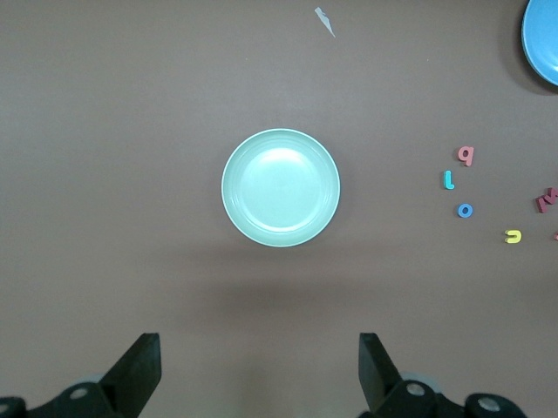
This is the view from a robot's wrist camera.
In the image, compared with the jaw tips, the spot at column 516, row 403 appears lower.
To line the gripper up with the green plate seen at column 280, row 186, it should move 0.7 cm right and 7.0 cm up.
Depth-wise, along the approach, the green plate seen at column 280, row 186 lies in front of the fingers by 42.3 cm.
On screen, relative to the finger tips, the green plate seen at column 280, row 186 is higher.
